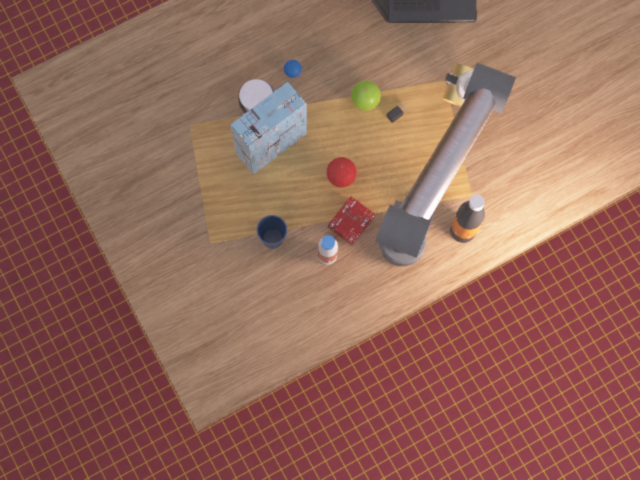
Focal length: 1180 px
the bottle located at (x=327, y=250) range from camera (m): 2.55
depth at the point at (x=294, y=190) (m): 2.69
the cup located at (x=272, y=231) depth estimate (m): 2.66
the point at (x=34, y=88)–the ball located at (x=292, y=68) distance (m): 0.61
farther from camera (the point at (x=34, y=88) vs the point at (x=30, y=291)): point at (x=30, y=291)
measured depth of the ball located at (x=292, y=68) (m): 2.73
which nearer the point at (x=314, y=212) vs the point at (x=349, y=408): point at (x=314, y=212)
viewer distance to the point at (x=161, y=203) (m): 2.68
